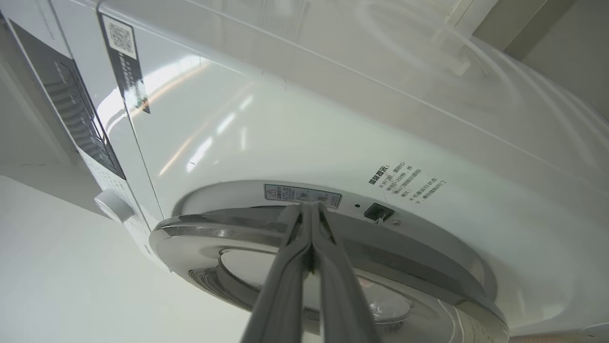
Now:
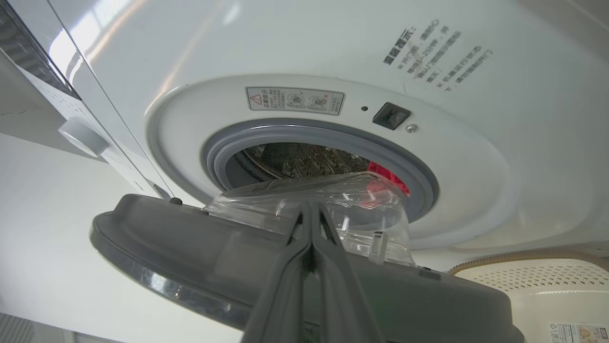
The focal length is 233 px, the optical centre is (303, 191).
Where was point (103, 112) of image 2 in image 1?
[141, 190]
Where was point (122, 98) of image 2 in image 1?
[163, 183]
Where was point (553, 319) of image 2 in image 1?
out of view
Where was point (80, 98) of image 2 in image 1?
[125, 178]
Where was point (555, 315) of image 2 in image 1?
out of view
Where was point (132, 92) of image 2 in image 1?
[172, 180]
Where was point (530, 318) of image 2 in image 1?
out of view
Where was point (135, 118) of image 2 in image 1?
[167, 198]
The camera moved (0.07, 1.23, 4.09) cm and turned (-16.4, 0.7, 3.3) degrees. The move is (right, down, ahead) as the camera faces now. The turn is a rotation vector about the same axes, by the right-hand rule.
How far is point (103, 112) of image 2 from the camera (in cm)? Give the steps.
In image 1: (141, 190)
Lens distortion: too large to triangulate
Estimated depth ≈ 24.2 cm
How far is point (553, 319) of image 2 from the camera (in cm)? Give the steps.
In image 1: out of view, so can't triangulate
Estimated depth ≈ 39.3 cm
